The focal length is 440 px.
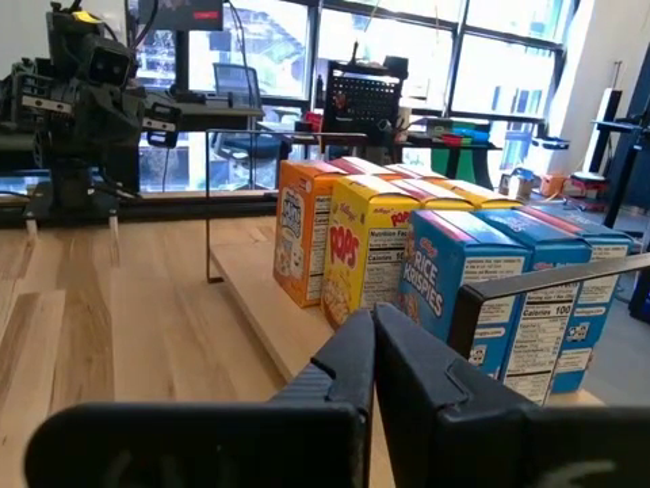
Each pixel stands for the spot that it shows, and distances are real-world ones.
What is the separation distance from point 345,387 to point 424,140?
114.04 inches

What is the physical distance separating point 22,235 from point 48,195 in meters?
0.093

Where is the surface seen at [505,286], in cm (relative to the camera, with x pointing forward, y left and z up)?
(23.6, -9.8, -2.3)

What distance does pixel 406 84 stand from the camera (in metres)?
2.628

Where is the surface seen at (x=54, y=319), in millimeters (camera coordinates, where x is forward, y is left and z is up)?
(430, 263, -73)

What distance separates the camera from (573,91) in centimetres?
449.7

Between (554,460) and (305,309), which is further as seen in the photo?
(305,309)

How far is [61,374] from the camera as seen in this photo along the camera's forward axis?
356mm

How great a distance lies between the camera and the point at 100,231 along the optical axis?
2.176 feet

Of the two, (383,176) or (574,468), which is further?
(383,176)

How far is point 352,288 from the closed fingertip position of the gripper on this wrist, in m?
0.232

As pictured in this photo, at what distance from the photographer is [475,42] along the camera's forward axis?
4.153 meters

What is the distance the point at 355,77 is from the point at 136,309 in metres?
2.144

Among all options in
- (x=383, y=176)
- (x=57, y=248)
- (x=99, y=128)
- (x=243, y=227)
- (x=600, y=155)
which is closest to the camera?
(x=383, y=176)

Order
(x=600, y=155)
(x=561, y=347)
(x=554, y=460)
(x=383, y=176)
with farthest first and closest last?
(x=600, y=155)
(x=383, y=176)
(x=561, y=347)
(x=554, y=460)

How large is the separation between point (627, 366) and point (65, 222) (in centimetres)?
224.4

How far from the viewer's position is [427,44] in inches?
155.71

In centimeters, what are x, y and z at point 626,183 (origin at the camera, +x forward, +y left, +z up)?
(342.4, -239.4, 47.8)

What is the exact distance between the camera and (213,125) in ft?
3.910

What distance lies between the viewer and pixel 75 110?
500mm

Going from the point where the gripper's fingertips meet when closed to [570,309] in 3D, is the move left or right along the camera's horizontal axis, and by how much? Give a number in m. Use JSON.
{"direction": "right", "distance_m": 0.143}

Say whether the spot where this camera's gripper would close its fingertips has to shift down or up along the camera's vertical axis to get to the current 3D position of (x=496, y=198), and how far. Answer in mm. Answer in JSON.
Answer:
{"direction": "up", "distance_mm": 54}

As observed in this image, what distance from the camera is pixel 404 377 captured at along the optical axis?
73 mm

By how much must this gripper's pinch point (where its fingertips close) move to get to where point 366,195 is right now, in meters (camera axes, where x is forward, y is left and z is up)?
(0.213, -0.018, 0.054)

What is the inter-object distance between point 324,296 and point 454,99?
14.253 ft

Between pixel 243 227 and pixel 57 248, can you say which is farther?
pixel 243 227

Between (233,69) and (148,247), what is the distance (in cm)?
286.2
